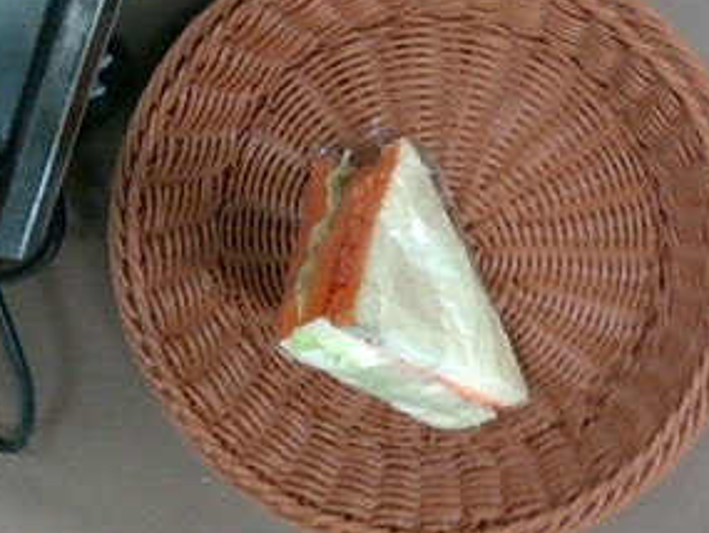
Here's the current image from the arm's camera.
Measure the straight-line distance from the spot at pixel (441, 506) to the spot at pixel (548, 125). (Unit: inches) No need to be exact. 8 inches.
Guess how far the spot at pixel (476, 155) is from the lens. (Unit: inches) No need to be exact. 18 inches.
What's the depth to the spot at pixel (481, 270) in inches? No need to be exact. 18 inches.
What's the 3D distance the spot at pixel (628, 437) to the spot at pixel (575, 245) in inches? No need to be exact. 4 inches.
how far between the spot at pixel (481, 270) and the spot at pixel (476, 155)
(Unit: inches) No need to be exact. 2 inches.
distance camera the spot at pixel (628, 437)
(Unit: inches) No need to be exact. 18 inches.
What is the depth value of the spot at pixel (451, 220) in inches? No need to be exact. 17 inches.
